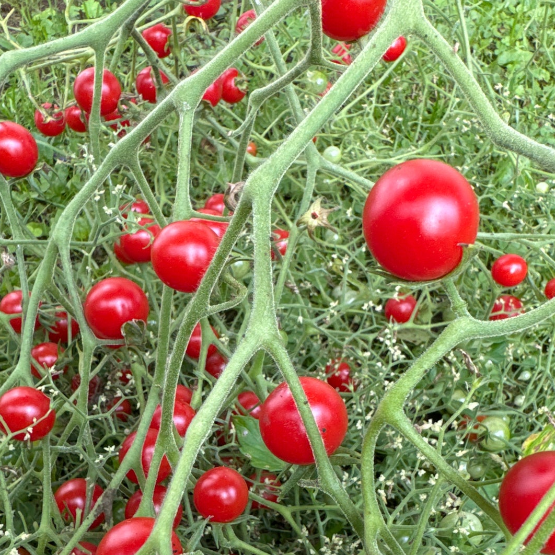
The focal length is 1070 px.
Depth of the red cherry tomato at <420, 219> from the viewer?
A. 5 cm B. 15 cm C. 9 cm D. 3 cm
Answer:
B.
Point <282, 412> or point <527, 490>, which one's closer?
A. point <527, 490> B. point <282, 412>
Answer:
A.
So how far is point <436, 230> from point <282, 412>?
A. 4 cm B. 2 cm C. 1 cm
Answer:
A.
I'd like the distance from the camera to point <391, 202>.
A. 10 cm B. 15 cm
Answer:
B.
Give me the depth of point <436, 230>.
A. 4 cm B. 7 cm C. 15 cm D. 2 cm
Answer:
C.
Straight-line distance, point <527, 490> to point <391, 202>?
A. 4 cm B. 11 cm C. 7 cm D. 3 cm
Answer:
A.
